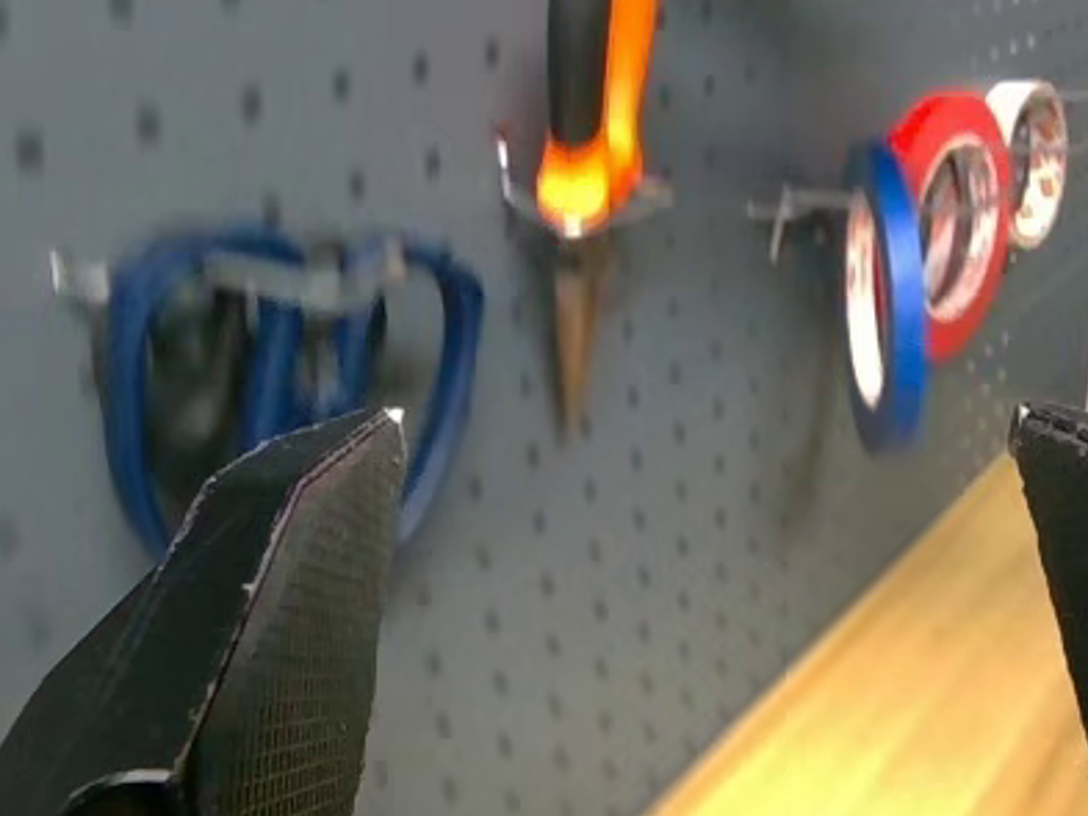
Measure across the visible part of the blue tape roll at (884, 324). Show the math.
Actual span ≈ 11.7 cm
Opposite edges: (884, 145), (884, 449)
Span in the image = 449 − 145 = 304 px
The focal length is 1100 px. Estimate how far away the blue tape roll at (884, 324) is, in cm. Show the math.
Depth = focal length × actual span ÷ span in the image = 1100 × 11.7 ÷ 304 = 42.3 cm
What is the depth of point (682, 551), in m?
0.421
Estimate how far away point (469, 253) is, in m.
0.296
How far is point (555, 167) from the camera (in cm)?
30.0
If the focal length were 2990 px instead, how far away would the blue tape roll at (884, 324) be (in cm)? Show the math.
Depth = focal length × actual span ÷ span in the image = 2990 × 11.7 ÷ 304 = 115.1 cm
